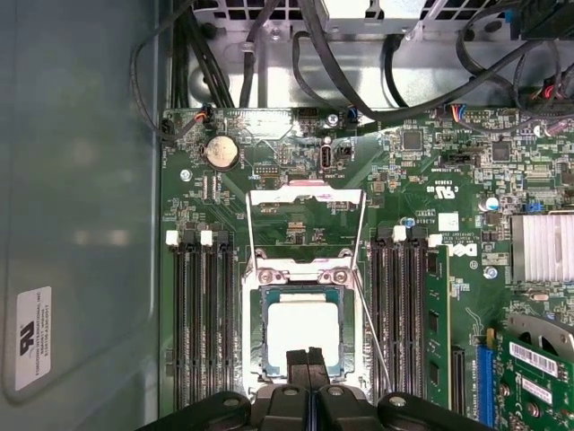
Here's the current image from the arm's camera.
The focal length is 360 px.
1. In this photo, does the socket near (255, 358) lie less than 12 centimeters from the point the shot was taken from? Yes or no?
no
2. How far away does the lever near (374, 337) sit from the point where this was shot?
Maybe 22.1 centimeters.
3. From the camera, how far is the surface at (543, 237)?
Depth: 21.8 centimeters.
